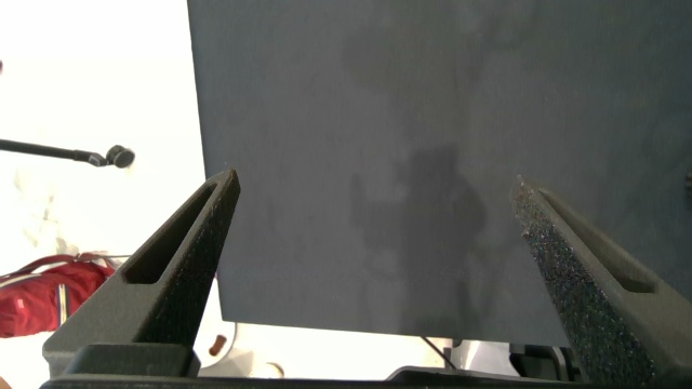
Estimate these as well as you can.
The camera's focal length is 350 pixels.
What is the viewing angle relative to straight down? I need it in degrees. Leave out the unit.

15

